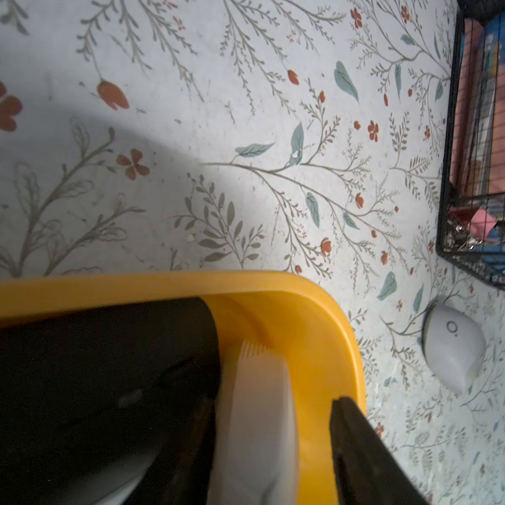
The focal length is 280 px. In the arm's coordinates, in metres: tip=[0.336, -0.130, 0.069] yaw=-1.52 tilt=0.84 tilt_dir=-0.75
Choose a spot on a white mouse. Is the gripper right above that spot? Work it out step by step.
White mouse: pixel (453, 333)
Spot straight below the gripper: (223, 384)
Error right in the image ≈ 0.258 m
Error up in the image ≈ -0.012 m (measured parallel to the ground, though from here the point appears above the landing spot)
Image right, in the arm's axes = (cos(yaw), sin(yaw)) = (cos(-1.52), sin(-1.52)) = (0.051, -0.999)
Image up, in the arm's axes = (-sin(yaw), cos(yaw)) = (0.999, 0.051)
Move = error right × image right + error up × image up = 0.258 × (0.051, -0.999) + (-0.012) × (0.999, 0.051) = (0.001, -0.258) m
New position = tip + move = (0.336, -0.130) + (0.001, -0.258) = (0.337, -0.388) m
Distance to move = √(0.001² + (-0.258)²) = 0.258 m
Lined up (within 0.02 m)? 0.258 ≥ 0.02, so no
